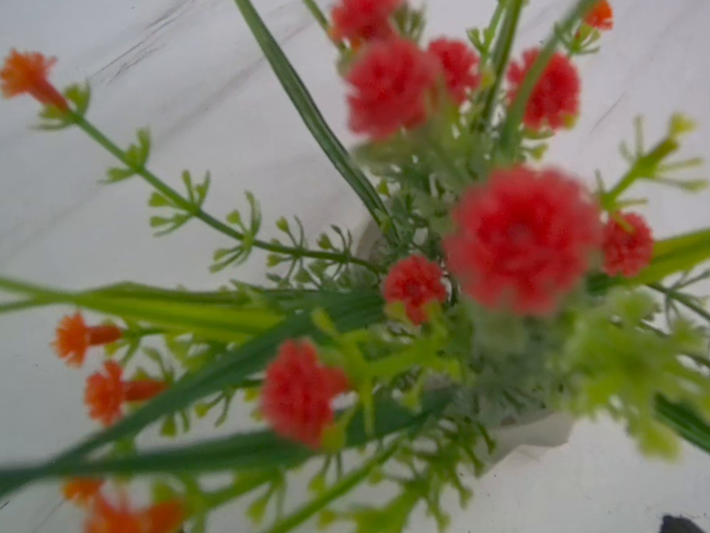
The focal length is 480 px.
How far does point column 170, row 16 lie from the point of view of this shot?
=> Looks like 10.6 in.
How far is point column 513, row 510 located from point column 243, row 136?
=> The distance is about 7.6 in.
If I'm looking through this camera, how far away is point column 513, row 510?
=> It's about 6.8 in away.
What's the range from the camera to point column 221, row 69?
=> Depth: 10.0 in.
Depth-wise, point column 39, row 531 or point column 23, row 3: which comes first?
=> That's point column 39, row 531.
What's the distance from my viewpoint to point column 243, row 136?
=> It's about 9.4 in away.
